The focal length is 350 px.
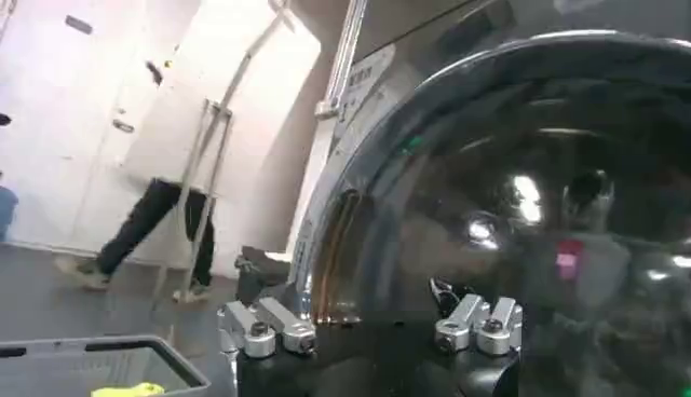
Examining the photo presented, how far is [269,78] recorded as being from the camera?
1.580 metres

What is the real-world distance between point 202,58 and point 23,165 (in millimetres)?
2185

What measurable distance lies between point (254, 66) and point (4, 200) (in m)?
2.148

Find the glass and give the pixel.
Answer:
(518,193)

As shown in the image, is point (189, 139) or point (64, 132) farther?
point (64, 132)

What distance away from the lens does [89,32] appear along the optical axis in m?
2.711

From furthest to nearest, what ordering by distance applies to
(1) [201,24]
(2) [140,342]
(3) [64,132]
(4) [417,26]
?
(3) [64,132] > (1) [201,24] > (2) [140,342] > (4) [417,26]

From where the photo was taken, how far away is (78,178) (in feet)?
8.973

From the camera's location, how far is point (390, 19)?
50.5 centimetres

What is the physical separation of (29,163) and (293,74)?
229.0 centimetres

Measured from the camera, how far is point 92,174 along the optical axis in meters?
2.785

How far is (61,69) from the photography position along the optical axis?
263.2cm

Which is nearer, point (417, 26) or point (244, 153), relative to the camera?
point (417, 26)

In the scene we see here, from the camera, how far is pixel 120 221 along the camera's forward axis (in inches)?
114.60

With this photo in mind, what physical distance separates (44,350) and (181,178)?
0.865 meters

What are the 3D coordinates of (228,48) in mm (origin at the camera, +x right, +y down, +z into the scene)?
(-480, -623, 1402)

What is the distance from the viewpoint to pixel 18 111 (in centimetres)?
250.9

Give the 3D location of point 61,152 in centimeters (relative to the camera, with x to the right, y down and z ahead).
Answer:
(-220.2, -39.1, 266.4)
